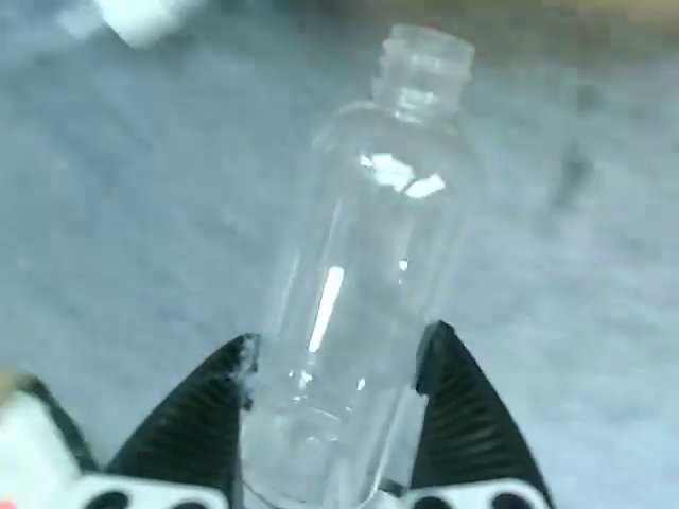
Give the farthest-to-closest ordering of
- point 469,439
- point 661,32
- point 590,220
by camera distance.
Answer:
point 590,220, point 661,32, point 469,439

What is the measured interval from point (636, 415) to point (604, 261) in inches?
3.09

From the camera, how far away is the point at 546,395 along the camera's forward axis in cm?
20.7

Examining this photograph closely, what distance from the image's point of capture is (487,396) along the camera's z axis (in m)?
0.098

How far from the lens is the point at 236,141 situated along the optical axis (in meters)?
0.169

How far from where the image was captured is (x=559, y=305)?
0.623 feet

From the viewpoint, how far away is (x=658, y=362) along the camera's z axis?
0.199 m

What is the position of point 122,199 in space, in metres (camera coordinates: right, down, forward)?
(-0.086, -0.021, 0.180)

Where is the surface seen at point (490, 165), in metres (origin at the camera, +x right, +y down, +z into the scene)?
(0.049, -0.032, 0.170)

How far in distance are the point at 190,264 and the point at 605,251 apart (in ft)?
0.521

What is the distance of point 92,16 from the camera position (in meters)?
0.157

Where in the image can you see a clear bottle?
(371, 212)

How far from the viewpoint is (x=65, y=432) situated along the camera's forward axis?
0.735 feet

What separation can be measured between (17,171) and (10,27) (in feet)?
0.165

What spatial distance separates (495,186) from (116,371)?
17.7 centimetres

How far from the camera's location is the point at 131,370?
0.210 meters

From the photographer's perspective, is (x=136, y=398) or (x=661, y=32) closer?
(x=661, y=32)
